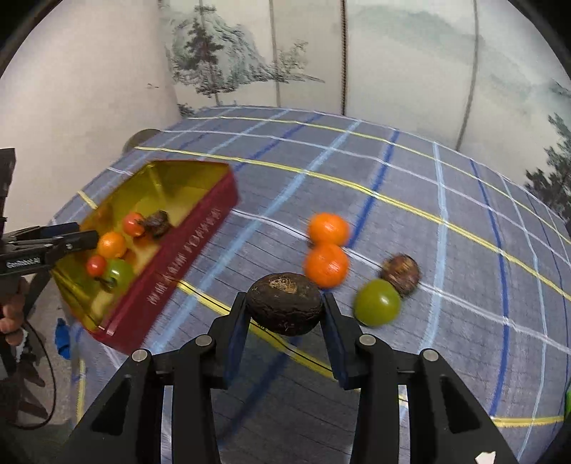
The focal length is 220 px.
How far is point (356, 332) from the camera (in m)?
0.08
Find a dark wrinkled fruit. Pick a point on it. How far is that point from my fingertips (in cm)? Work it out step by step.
Where the fingertips would meet: at (283, 301), depth ≈ 12.9 cm
Dark wrinkled fruit: at (284, 303), depth ≈ 9.8 cm
Forward = object depth - fingertip depth = 9.8 - 12.9 = -3.1 cm
Right of the fingertips ≈ 0.0 cm
Down from the fingertips ≈ -0.8 cm
Total distance = sqrt(forward^2 + right^2 + down^2) = sqrt((-3.1)^2 + 0.0^2 + (-0.8)^2) = 3.2 cm
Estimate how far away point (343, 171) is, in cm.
30.7
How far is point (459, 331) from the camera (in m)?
0.14
